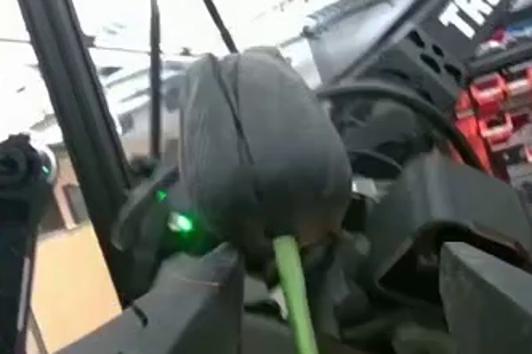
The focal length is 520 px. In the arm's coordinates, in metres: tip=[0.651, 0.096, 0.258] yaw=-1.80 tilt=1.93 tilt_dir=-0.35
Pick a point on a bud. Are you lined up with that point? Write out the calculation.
Bud: pixel (258, 156)
Where the gripper would land if lowered vertically: (340, 262)
Error right in the image ≈ -0.009 m
Error up in the image ≈ -0.004 m
Image right, in the arm's axes = (cos(yaw), sin(yaw)) = (cos(-1.80), sin(-1.80)) = (-0.227, -0.974)
Image up, in the arm's axes = (-sin(yaw), cos(yaw)) = (0.974, -0.227)
Move = error right × image right + error up × image up = -0.009 × (-0.227, -0.974) + (-0.004) × (0.974, -0.227) = (-0.002, 0.010) m
Target = tip + move = (0.651, 0.096) + (-0.002, 0.010) = (0.649, 0.106) m
Distance to move = √((-0.002)² + 0.010²) = 0.010 m
Lined up (within 0.02 m)? 0.010 < 0.02, so yes
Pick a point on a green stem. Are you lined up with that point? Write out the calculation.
Green stem: pixel (305, 332)
Where the gripper would land if lowered vertically: (340, 262)
Error right in the image ≈ -0.012 m
Error up in the image ≈ -0.007 m
Image right, in the arm's axes = (cos(yaw), sin(yaw)) = (cos(-1.80), sin(-1.80)) = (-0.227, -0.974)
Image up, in the arm's axes = (-sin(yaw), cos(yaw)) = (0.974, -0.227)
Move = error right × image right + error up × image up = -0.012 × (-0.227, -0.974) + (-0.007) × (0.974, -0.227) = (-0.004, 0.013) m
Target = tip + move = (0.651, 0.096) + (-0.004, 0.013) = (0.647, 0.109) m
Distance to move = √((-0.004)² + 0.013²) = 0.014 m
Lined up (within 0.02 m)? 0.014 < 0.02, so yes
